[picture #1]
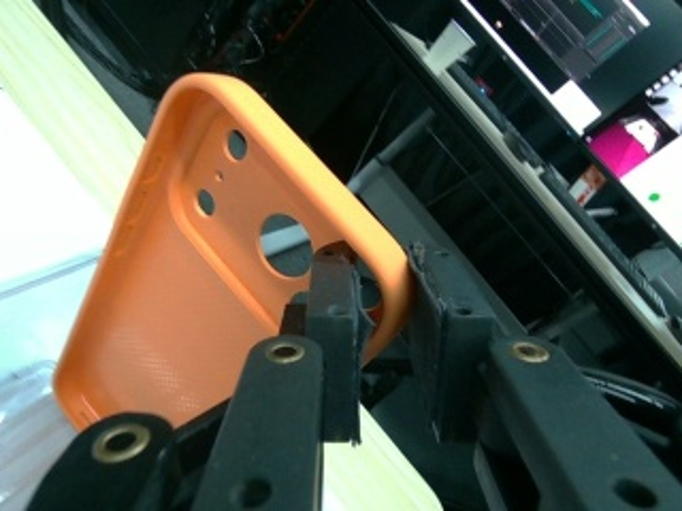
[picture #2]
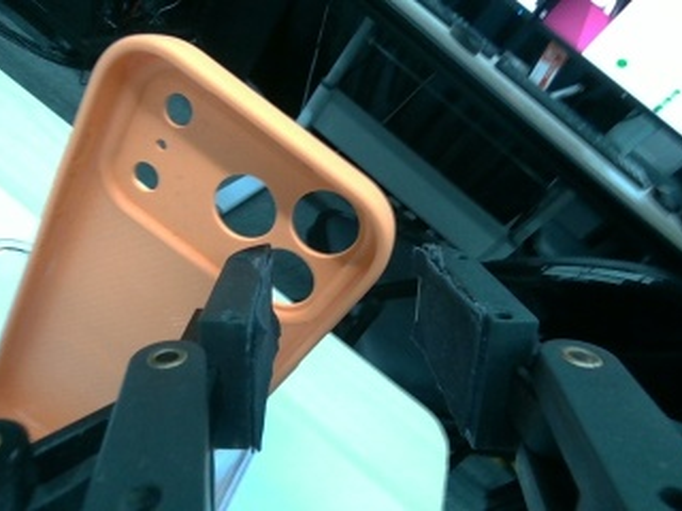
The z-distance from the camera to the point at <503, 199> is 1744 millimetres.
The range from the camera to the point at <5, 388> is 136 millimetres.
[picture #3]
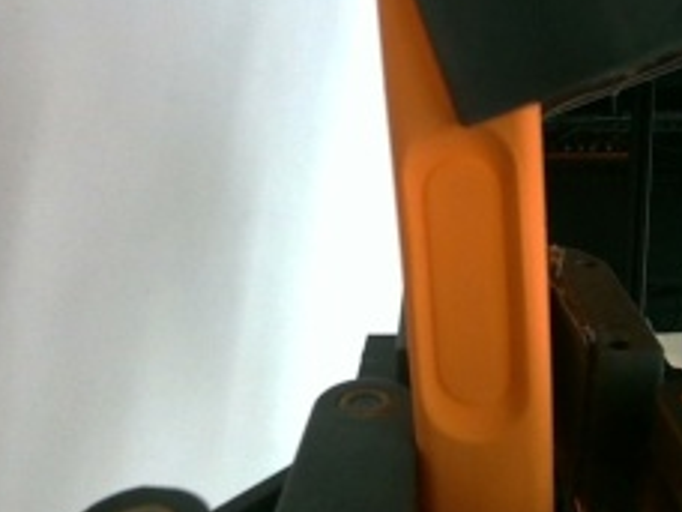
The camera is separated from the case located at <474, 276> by 57 millimetres.
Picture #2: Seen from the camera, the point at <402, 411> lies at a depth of 333 millimetres.
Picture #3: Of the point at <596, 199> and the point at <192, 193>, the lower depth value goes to the point at <192, 193>.
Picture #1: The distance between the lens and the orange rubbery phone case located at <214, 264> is 132 millimetres.
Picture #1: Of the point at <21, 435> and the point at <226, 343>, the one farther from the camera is the point at <21, 435>.
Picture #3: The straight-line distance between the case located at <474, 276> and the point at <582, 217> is 1851 millimetres.
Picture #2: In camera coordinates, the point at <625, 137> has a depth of 1357 millimetres.
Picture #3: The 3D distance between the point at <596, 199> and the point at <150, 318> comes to 1829 millimetres.
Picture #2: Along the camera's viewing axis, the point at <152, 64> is 78 millimetres out.
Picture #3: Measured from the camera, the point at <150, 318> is 171 millimetres away.
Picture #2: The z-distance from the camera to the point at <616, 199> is 842 millimetres.
